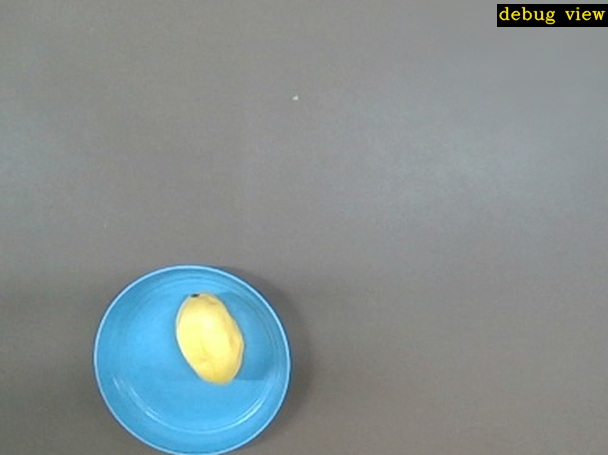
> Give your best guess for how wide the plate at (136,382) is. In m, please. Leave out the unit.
0.196
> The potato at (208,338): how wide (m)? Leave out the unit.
0.058
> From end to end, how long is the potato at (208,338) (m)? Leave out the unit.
0.084
